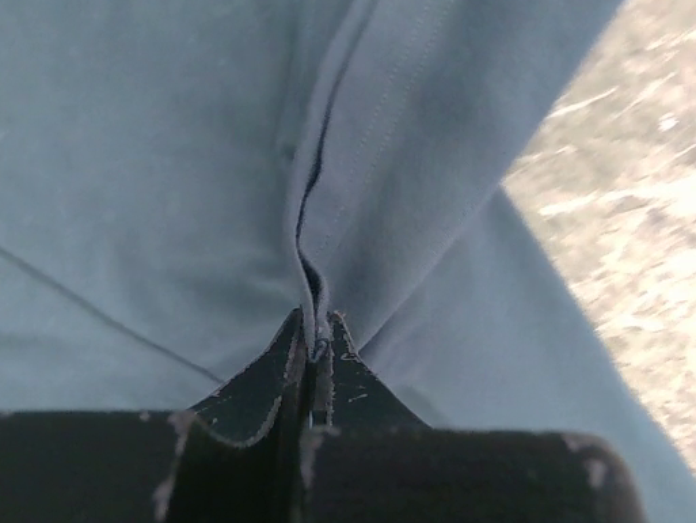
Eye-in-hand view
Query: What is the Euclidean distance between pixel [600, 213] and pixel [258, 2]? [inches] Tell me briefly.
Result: My estimate is 6.9 in.
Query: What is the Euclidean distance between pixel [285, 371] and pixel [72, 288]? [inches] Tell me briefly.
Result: My estimate is 5.8 in.
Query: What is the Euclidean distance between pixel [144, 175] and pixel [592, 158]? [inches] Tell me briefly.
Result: My estimate is 7.4 in.
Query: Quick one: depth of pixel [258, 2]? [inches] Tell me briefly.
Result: 7.2 in.
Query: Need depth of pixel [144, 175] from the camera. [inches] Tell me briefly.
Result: Its depth is about 7.8 in.
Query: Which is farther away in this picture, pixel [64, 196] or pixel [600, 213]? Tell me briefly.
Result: Probably pixel [600, 213].
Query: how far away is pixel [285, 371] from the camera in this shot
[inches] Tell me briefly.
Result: 3.9 in.
